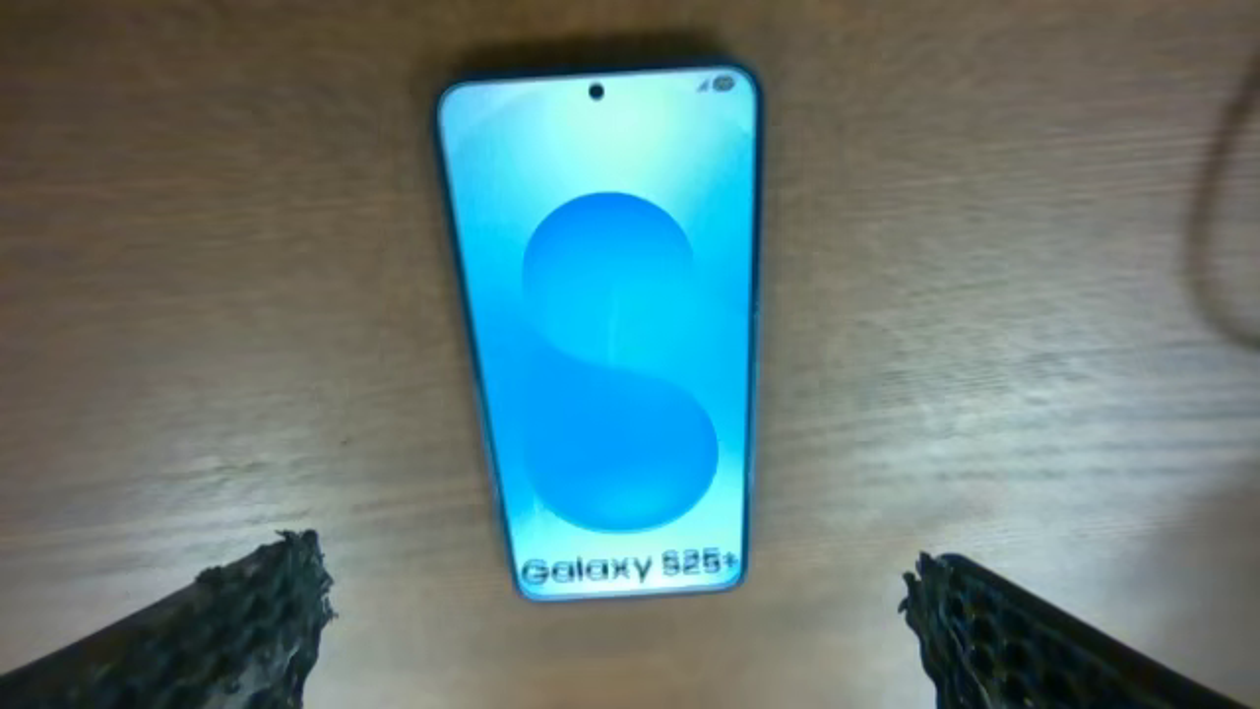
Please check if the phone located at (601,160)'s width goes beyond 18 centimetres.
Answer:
no
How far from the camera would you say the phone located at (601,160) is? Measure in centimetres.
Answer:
around 15.4 centimetres
